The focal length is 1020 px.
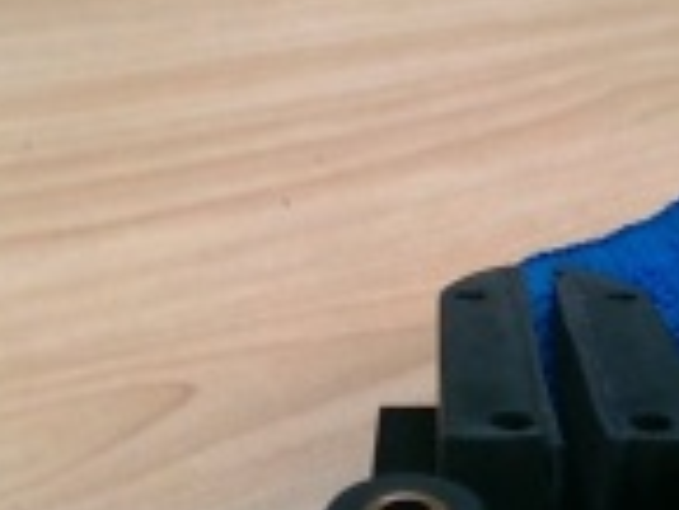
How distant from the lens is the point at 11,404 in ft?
0.628

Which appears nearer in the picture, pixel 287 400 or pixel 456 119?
pixel 287 400

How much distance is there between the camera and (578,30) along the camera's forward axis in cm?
30.4

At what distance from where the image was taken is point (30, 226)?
0.738 ft

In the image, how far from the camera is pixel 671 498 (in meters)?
0.074

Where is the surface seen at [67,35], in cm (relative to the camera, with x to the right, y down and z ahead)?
(-7.0, -5.8, 27.8)

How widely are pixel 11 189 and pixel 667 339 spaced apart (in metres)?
0.177

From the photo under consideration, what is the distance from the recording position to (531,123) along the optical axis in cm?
26.8

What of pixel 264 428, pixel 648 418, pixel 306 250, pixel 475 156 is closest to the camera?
pixel 648 418

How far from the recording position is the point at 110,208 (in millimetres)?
232

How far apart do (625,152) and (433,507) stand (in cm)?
20.9

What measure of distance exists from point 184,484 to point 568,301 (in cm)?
10.4

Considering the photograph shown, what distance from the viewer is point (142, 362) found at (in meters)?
0.201

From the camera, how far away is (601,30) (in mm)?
305

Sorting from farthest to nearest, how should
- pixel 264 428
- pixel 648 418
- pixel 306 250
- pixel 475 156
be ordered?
1. pixel 475 156
2. pixel 306 250
3. pixel 264 428
4. pixel 648 418

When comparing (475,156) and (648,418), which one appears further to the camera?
(475,156)

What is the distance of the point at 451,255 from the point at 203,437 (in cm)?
7.2

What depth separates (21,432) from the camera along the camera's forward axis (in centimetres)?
18.7

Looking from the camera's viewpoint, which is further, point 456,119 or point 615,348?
point 456,119

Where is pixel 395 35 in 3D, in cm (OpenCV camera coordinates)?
(1.7, -6.2, 29.3)

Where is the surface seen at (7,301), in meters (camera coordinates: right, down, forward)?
(-0.066, 0.010, 0.209)

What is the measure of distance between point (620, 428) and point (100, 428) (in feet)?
0.433
